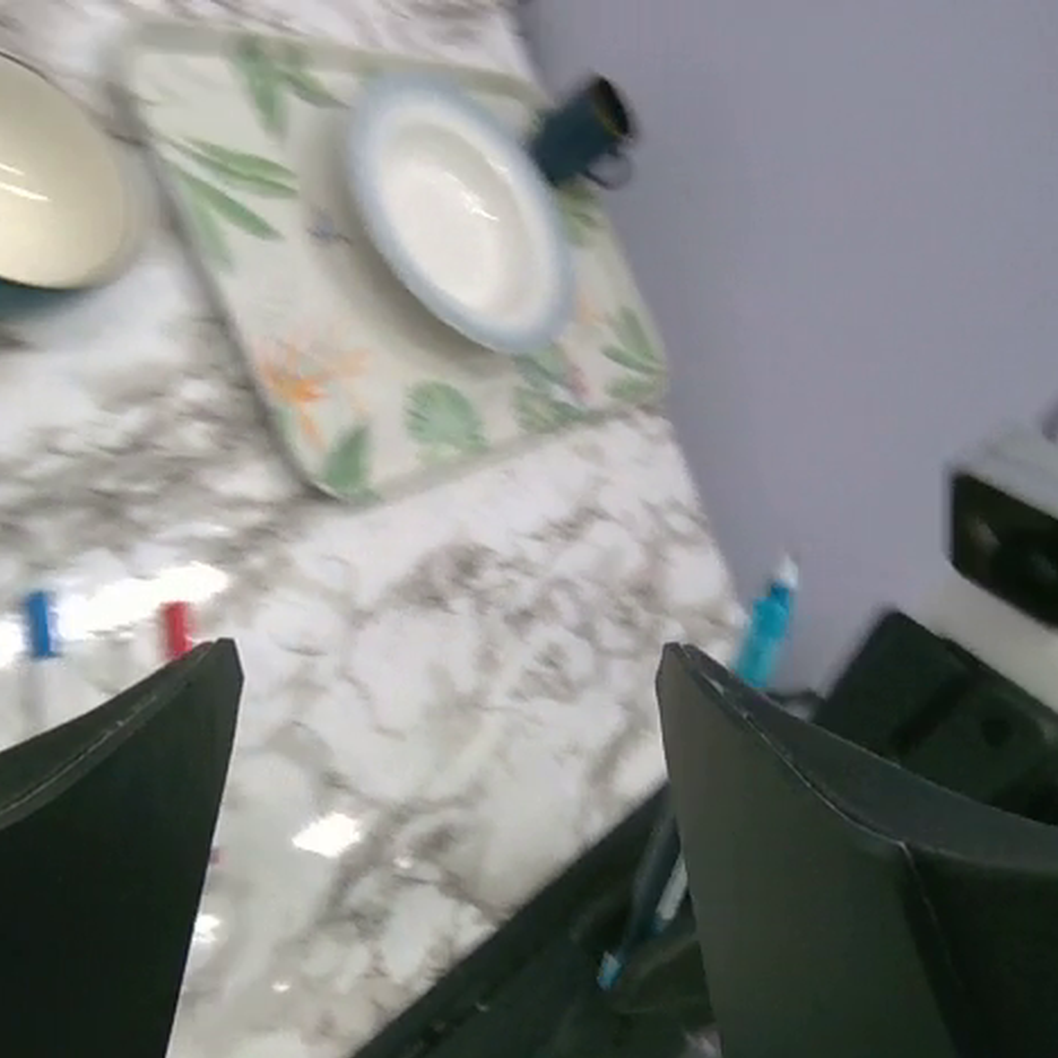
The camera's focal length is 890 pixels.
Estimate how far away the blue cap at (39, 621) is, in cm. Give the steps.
Real size ≈ 2.9 cm
Edge pixels: (34, 591), (45, 658)
Apparent size = √((45 - 34)² + (658 - 591)²) = 68 px
Depth = focal length · real size / apparent size = 890 · 2.9 / 68 = 38.0 cm
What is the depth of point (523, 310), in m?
0.643
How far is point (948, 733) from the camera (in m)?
0.222
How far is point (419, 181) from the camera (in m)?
0.625
